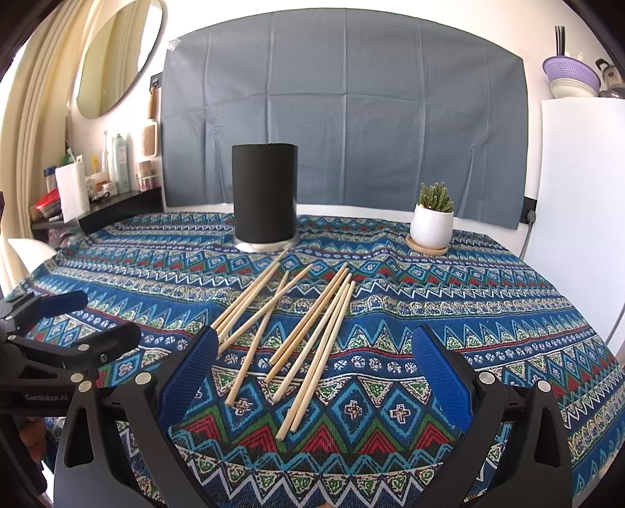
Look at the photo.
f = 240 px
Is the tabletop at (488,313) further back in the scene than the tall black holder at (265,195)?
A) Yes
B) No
B)

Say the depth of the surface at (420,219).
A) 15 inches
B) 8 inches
A)

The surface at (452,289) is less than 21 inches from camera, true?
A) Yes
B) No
A)

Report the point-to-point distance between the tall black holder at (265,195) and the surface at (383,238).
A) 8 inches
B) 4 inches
A)

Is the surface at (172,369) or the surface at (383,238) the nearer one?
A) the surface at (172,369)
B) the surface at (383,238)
A)

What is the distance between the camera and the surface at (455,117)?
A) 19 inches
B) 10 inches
A)

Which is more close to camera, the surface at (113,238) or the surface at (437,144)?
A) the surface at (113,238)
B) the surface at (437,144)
A)

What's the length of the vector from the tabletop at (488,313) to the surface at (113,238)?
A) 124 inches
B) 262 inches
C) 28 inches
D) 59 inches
C)

